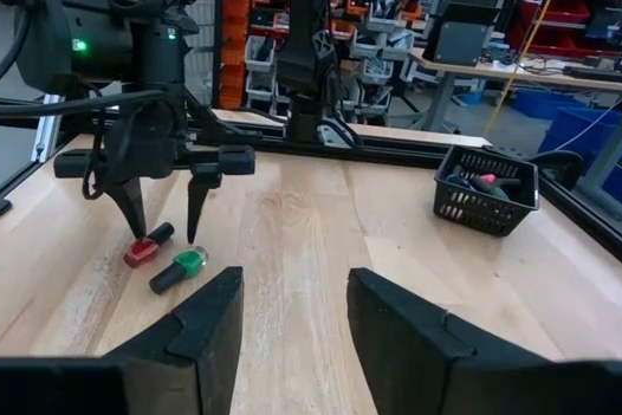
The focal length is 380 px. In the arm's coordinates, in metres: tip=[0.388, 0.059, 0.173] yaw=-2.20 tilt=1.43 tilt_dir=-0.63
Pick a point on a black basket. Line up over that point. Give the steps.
Black basket: at (492, 214)
Where the gripper would land: below the image
Gap right in the image ≈ 0.270 m
Gap up in the image ≈ 0.304 m
Image right, in the arm's axes = (cos(yaw), sin(yaw)) = (cos(-2.20), sin(-2.20)) = (-0.589, -0.808)
Image up, in the arm's axes = (-sin(yaw), cos(yaw)) = (0.808, -0.589)
Move = gap right * image right + gap up * image up = 0.270 * (-0.589, -0.808) + 0.304 * (0.808, -0.589) = (0.087, -0.397) m
Goal = tip + move = (0.388, 0.059) + (0.087, -0.397) = (0.475, -0.338) m
Length of the move = sqrt(0.087^2 + (-0.397)^2) = 0.406 m
Lined up to begin with (within 0.02 m)? 0.406 >= 0.02, so no
